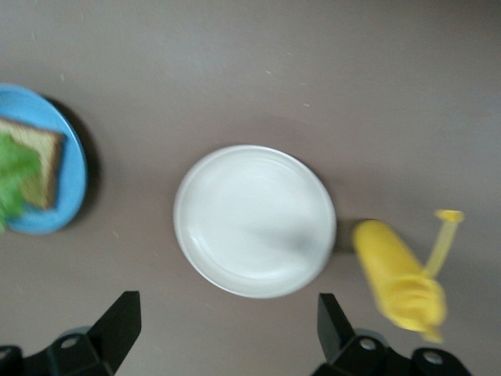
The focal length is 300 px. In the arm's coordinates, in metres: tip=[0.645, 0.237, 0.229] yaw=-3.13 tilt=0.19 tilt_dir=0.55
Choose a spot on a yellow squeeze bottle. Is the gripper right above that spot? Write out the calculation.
Yellow squeeze bottle: pixel (409, 297)
Going straight down, the gripper lands at: (270, 199)
Error right in the image ≈ 0.122 m
Error up in the image ≈ -0.039 m
Image right, in the arm's axes = (cos(yaw), sin(yaw)) = (cos(-3.13), sin(-3.13)) = (-1.000, -0.012)
Image up, in the arm's axes = (-sin(yaw), cos(yaw)) = (0.012, -1.000)
Move = error right * image right + error up * image up = 0.122 * (-1.000, -0.012) + (-0.039) * (0.012, -1.000) = (-0.122, 0.038) m
Goal = tip + move = (0.645, 0.237) + (-0.122, 0.038) = (0.523, 0.275) m
Distance to move = sqrt((-0.122)^2 + 0.038^2) = 0.128 m
Lined up (within 0.02 m)? 0.128 >= 0.02, so no
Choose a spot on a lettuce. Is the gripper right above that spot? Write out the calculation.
Lettuce: pixel (19, 160)
Going straight down, the gripper lands at: (270, 199)
Error right in the image ≈ -0.324 m
Error up in the image ≈ 0.049 m
Image right, in the arm's axes = (cos(yaw), sin(yaw)) = (cos(-3.13), sin(-3.13)) = (-1.000, -0.012)
Image up, in the arm's axes = (-sin(yaw), cos(yaw)) = (0.012, -1.000)
Move = error right * image right + error up * image up = -0.324 * (-1.000, -0.012) + 0.049 * (0.012, -1.000) = (0.325, -0.045) m
Goal = tip + move = (0.645, 0.237) + (0.325, -0.045) = (0.970, 0.192) m
Distance to move = sqrt(0.325^2 + (-0.045)^2) = 0.328 m
Lined up (within 0.02 m)? 0.328 >= 0.02, so no
